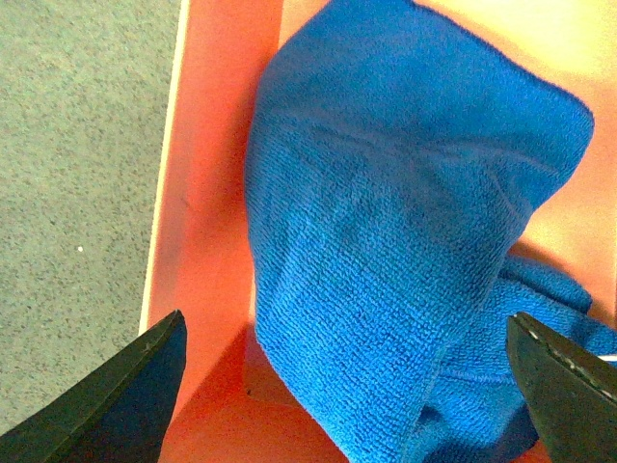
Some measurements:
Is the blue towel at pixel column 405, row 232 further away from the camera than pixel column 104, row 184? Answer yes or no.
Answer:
no
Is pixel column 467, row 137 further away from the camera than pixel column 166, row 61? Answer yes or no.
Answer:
no
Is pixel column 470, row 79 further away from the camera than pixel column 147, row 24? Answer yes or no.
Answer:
no
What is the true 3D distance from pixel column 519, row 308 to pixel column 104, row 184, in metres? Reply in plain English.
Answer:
The real-world distance between pixel column 519, row 308 and pixel column 104, row 184 is approximately 0.314 m.
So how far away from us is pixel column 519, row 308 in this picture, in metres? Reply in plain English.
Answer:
The range from the camera to pixel column 519, row 308 is 0.201 m.
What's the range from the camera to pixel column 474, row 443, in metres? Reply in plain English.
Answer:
The distance between the camera and pixel column 474, row 443 comes out to 0.181 m.
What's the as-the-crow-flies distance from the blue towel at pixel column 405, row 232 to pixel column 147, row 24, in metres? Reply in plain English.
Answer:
The blue towel at pixel column 405, row 232 and pixel column 147, row 24 are 0.299 m apart.
